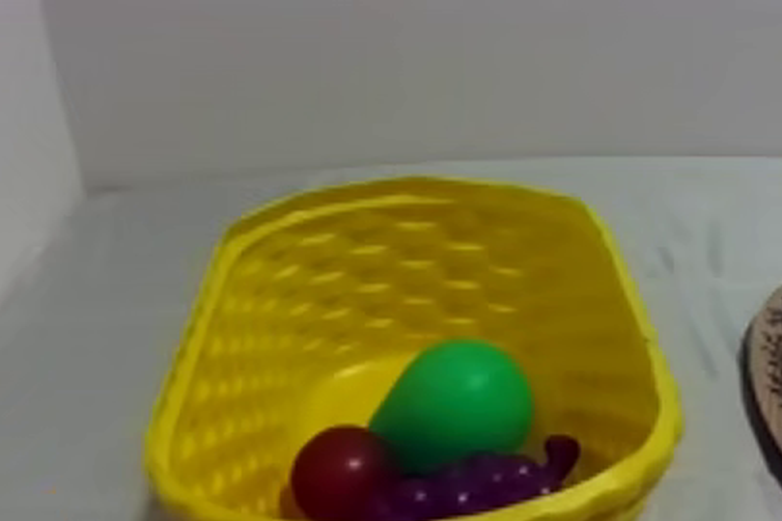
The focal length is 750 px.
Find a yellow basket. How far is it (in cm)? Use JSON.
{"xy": [373, 269], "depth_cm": 40.6}
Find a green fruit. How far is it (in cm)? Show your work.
Pixel: (454, 411)
Edge pixels: (369, 425), (528, 384)
Size in the image = √((528 − 369)² + (425 − 384)²) = 164 px
Real size ≈ 7.5 cm
Distance from the camera = focal length × real size ÷ size in the image = 750 × 7.5 ÷ 164 = 34.3 cm
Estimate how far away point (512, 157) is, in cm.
65.8
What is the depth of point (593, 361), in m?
0.337
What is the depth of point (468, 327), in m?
0.421
